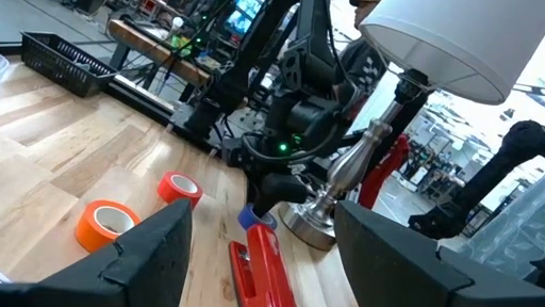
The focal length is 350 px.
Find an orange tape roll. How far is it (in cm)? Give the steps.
Position in the image: (109, 217)
Edge pixels: (76, 239), (124, 205)
Size in the image = √((124 − 76)² + (239 − 205)²) = 59 px
Actual size ≈ 5.9 cm
Distance from the camera = focal length × actual size / size in the image = 350 × 5.9 / 59 = 35.0 cm
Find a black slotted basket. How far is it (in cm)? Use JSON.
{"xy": [50, 54], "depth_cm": 60.5}
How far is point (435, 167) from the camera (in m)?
4.311
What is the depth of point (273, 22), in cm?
67.3
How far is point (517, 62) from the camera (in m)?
0.443
